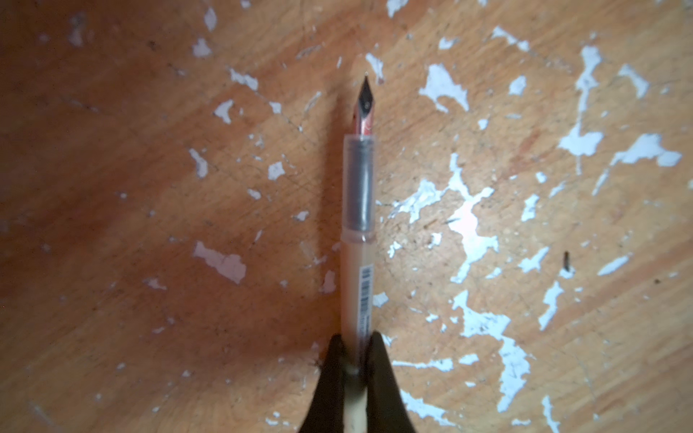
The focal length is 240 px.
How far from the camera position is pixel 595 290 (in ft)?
0.367

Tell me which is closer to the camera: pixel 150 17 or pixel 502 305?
pixel 150 17

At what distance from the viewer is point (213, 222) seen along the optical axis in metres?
0.085

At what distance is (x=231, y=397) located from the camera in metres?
0.102

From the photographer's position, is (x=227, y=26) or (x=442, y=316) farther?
(x=442, y=316)

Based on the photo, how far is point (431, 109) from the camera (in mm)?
85

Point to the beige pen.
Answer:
(358, 262)

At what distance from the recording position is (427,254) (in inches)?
3.83

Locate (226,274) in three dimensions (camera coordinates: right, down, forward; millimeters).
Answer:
(-46, 23, 90)

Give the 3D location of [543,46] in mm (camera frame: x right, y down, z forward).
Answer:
(66, -52, 84)

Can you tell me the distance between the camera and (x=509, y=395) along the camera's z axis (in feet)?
0.396

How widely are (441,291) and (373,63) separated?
3.37 inches

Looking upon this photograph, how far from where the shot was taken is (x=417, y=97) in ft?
0.273

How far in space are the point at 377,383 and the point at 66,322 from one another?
111mm

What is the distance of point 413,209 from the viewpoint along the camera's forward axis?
0.303 ft

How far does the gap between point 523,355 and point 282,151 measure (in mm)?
138

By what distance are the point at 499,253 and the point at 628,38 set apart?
0.279 feet

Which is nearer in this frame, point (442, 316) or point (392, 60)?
point (392, 60)
